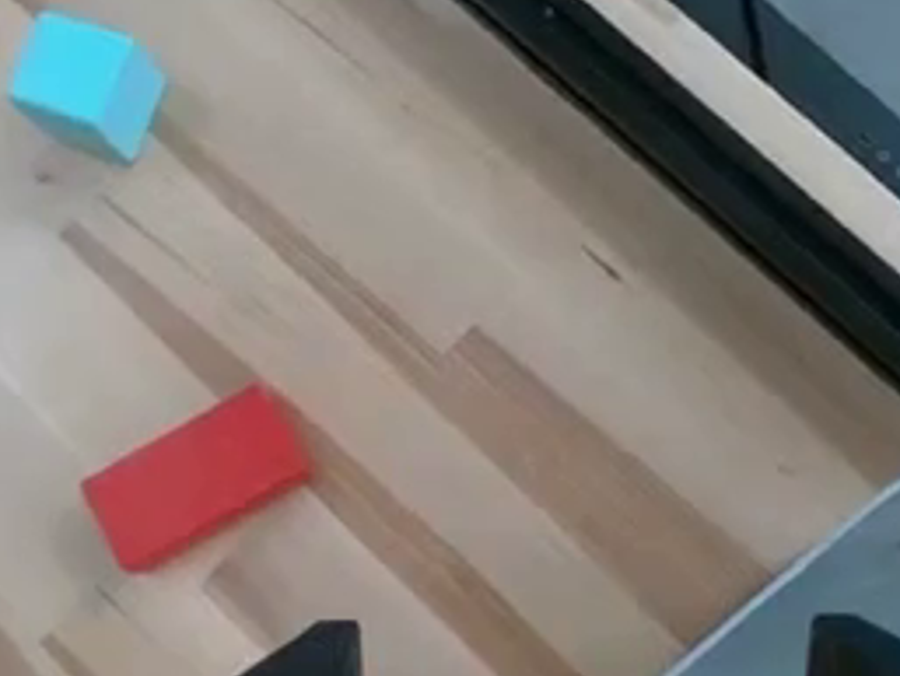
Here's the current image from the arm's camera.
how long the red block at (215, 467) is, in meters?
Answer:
0.061 meters
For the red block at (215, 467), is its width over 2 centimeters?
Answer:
yes
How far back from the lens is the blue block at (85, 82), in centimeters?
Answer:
33.3 centimeters
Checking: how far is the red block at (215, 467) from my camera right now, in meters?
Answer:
0.333 meters
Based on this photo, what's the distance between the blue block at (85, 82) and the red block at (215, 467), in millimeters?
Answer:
120 millimeters
